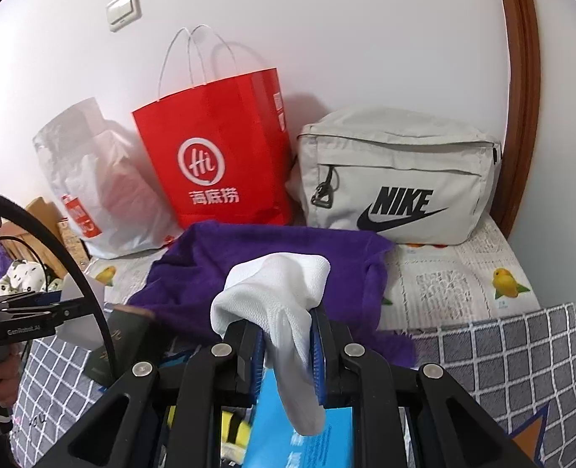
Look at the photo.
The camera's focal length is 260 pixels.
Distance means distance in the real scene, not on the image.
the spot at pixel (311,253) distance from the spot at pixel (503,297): 31.0 cm.
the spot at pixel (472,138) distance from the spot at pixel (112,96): 73.7 cm.
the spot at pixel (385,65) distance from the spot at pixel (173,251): 50.4 cm.
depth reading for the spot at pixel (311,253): 40.1 cm.
